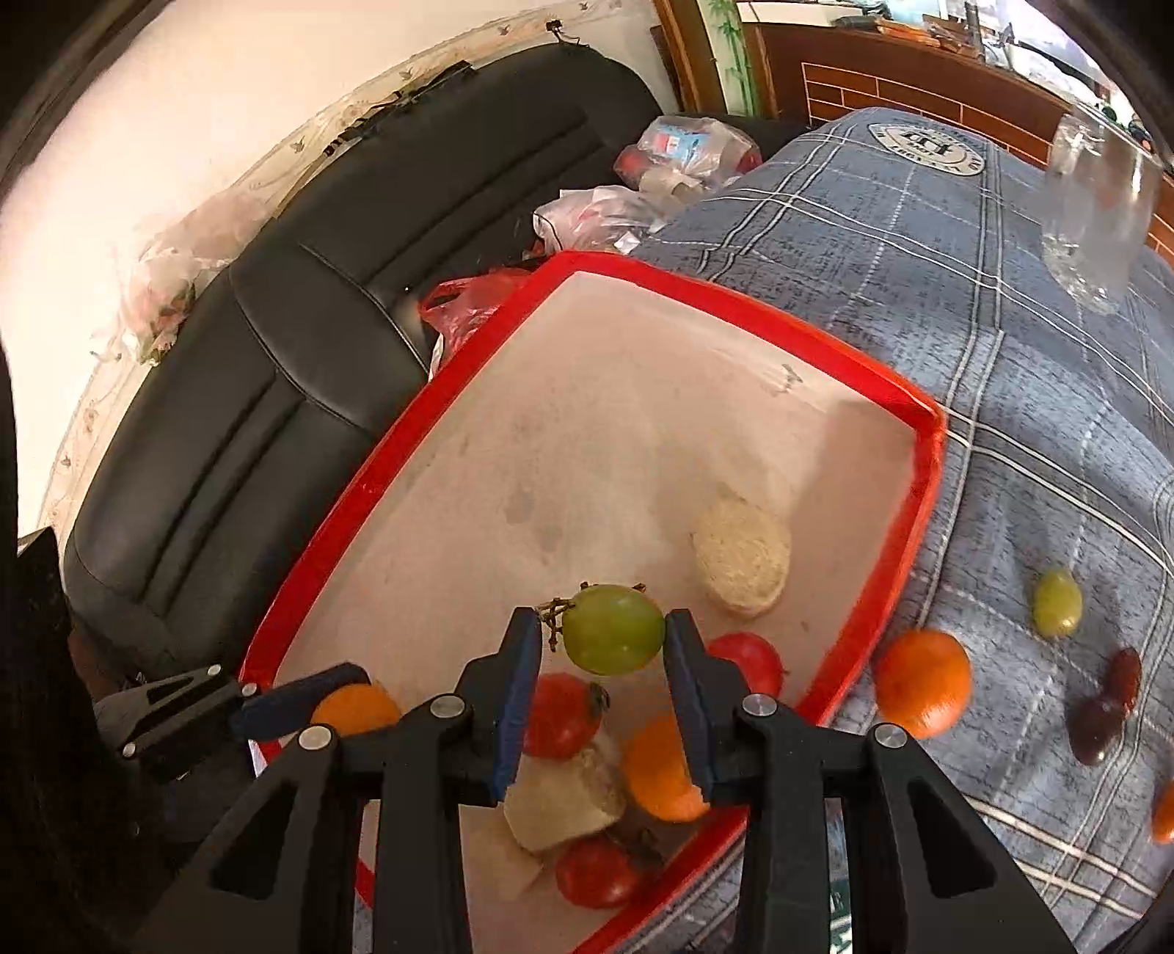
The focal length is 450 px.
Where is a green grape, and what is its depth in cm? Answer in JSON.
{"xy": [613, 629], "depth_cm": 11.1}
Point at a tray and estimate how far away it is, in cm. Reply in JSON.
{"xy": [866, 382], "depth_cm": 15.7}
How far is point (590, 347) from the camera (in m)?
0.21
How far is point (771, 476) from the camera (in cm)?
17.1
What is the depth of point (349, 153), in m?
0.58
